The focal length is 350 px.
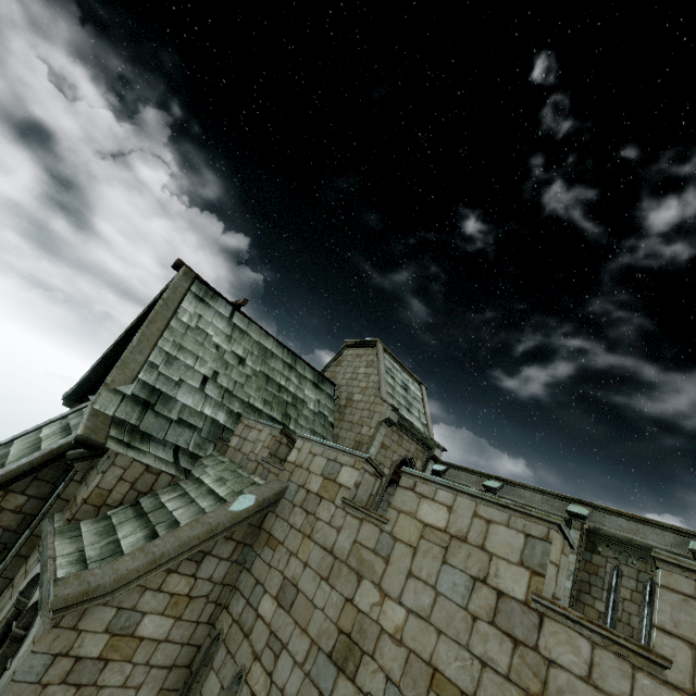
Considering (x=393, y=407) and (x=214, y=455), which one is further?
(x=393, y=407)

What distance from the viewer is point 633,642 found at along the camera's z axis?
317 centimetres

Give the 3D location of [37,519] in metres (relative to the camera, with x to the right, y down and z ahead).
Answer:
(-6.86, 3.79, 7.69)

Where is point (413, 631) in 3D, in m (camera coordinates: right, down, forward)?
(0.82, 3.55, 4.36)

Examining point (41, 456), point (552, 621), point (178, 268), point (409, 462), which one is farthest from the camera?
point (409, 462)

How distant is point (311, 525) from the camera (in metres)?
6.41

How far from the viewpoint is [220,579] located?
668 cm

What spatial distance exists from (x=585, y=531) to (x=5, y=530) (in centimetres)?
1874

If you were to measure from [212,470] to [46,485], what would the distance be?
3.64m

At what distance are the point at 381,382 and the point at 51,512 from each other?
11257mm

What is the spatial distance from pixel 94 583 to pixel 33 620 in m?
1.82

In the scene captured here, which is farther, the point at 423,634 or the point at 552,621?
the point at 423,634

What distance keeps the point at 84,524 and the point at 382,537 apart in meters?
6.47

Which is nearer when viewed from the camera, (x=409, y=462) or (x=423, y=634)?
(x=423, y=634)

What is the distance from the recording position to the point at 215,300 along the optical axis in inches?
530

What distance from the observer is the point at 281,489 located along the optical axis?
24.0 ft

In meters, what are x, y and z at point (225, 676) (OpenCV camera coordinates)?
(-2.01, 5.42, 5.73)

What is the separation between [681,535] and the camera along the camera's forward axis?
1243 cm

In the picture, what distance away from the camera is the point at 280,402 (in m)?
13.8

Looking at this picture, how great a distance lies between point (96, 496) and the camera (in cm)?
769

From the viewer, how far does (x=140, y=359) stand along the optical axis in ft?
32.7

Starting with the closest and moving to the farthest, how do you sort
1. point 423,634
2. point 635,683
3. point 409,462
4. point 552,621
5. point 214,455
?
point 635,683 < point 552,621 < point 423,634 < point 214,455 < point 409,462

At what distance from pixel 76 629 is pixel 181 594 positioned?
1.48 m
